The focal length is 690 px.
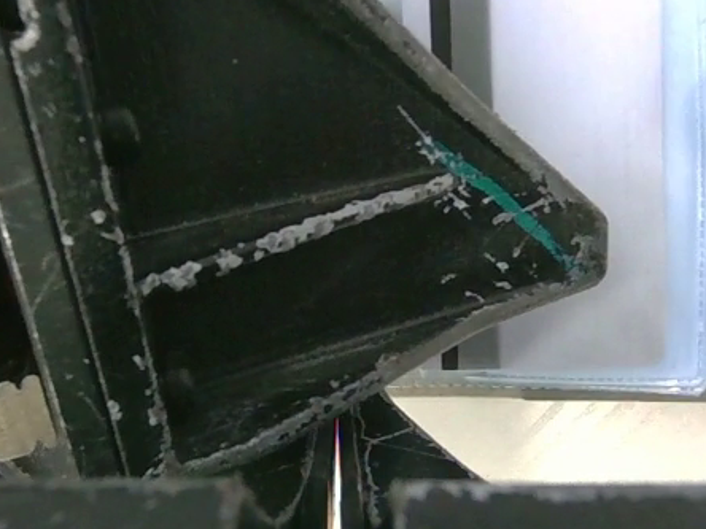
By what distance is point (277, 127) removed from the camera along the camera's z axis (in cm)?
8.3

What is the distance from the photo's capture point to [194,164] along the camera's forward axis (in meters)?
0.08

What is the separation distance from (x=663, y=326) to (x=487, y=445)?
4.9 cm

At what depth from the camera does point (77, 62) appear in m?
0.06

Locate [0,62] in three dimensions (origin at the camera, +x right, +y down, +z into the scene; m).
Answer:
(-0.031, -0.018, 0.061)

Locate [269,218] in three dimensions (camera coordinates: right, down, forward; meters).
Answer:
(-0.010, -0.006, 0.085)

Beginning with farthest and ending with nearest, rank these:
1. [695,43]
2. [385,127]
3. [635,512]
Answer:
[695,43]
[385,127]
[635,512]

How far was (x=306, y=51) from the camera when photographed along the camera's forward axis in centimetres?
8.2

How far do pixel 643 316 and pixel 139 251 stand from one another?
11.8 cm

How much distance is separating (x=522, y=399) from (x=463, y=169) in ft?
0.28

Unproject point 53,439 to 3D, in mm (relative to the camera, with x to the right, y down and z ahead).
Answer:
(-33, 19, 74)

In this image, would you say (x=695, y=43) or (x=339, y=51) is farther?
(x=695, y=43)

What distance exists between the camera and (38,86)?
0.203 feet

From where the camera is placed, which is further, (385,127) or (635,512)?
(385,127)

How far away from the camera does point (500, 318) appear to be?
105 millimetres

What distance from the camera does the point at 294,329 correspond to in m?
0.09

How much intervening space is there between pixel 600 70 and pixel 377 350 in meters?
0.09

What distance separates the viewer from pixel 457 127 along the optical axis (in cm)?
9.4

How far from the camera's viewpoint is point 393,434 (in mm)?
93

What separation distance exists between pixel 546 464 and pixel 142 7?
13.6 cm

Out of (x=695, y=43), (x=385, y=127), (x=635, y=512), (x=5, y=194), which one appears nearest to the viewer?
(x=635, y=512)

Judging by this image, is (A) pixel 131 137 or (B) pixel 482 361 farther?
(B) pixel 482 361
